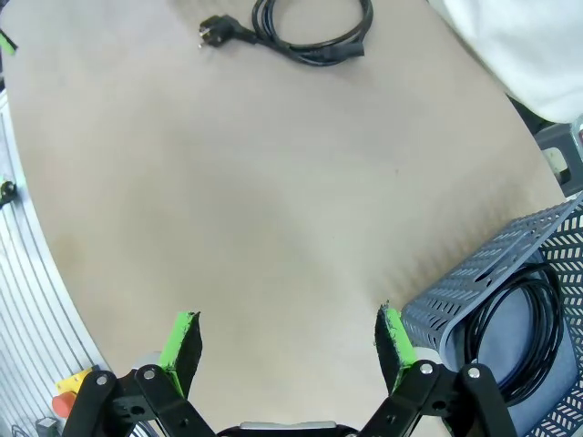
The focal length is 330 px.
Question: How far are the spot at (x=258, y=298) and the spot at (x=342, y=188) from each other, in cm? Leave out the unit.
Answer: 14.0

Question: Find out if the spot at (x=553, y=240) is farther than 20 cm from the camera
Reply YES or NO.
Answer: YES

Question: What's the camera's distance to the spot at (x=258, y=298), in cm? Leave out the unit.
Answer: 32.6

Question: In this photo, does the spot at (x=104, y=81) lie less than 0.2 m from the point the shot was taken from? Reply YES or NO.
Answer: NO

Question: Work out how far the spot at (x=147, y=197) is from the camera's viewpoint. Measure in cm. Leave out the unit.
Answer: 33.5

